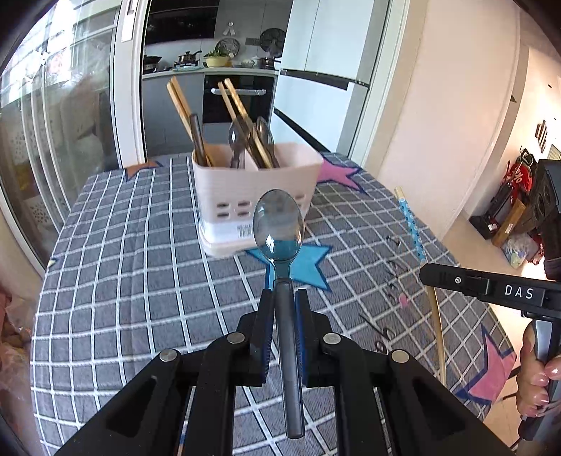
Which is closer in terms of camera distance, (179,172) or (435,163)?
(179,172)

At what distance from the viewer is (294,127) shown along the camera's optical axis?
1037 mm

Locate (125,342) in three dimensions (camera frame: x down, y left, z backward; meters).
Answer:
(0.123, 0.173, -0.174)

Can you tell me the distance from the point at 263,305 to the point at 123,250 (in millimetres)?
282

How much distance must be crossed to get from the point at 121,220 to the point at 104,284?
137 mm

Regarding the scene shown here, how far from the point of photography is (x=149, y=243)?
0.29 meters

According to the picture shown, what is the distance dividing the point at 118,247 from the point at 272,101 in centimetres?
186.7

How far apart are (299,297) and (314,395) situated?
0.471 ft

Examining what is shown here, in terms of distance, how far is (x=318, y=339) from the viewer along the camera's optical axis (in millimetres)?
76

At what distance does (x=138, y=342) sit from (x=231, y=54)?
2412 millimetres

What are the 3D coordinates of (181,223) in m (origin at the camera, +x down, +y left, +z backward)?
(-0.009, 0.158, -0.328)

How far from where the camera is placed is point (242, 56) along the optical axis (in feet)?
5.66

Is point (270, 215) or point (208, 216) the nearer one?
point (270, 215)

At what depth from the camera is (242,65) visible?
163.4 cm

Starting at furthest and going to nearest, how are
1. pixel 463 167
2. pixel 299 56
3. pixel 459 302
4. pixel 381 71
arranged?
pixel 299 56 → pixel 463 167 → pixel 381 71 → pixel 459 302

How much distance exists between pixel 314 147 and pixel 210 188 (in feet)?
2.41

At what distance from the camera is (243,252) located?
0.30 meters

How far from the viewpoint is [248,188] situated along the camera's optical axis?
0.24 m

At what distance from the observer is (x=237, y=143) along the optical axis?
26.9 centimetres

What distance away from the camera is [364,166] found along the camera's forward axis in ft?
1.97

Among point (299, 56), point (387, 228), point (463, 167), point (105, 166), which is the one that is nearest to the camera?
point (387, 228)

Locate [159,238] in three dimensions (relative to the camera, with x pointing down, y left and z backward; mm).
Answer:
(14, 181, -296)

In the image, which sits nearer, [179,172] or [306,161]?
[306,161]
